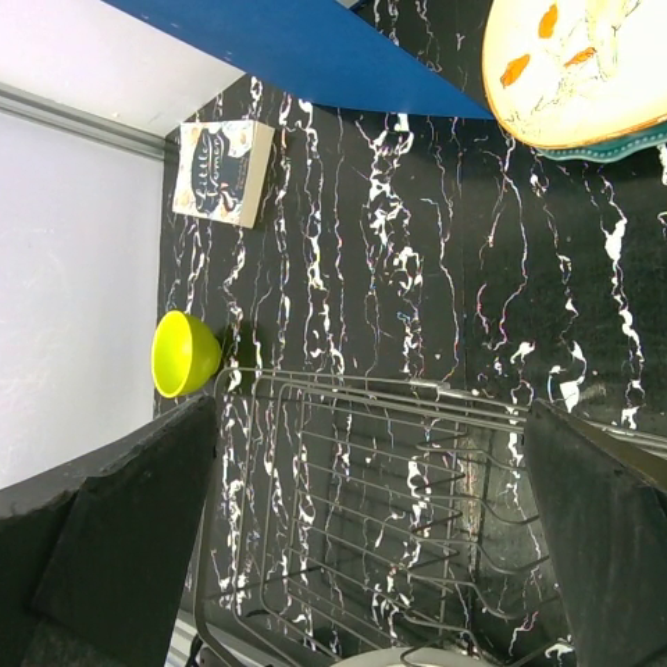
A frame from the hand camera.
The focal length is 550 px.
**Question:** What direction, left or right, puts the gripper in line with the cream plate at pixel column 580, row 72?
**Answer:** right

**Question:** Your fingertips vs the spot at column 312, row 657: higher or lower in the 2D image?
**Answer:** higher

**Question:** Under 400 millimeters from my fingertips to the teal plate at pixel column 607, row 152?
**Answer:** yes

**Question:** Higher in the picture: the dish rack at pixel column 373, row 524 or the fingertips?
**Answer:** the fingertips

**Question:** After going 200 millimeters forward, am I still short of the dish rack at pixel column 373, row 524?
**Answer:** no

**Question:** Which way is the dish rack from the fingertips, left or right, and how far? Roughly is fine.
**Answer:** right: 4 millimeters

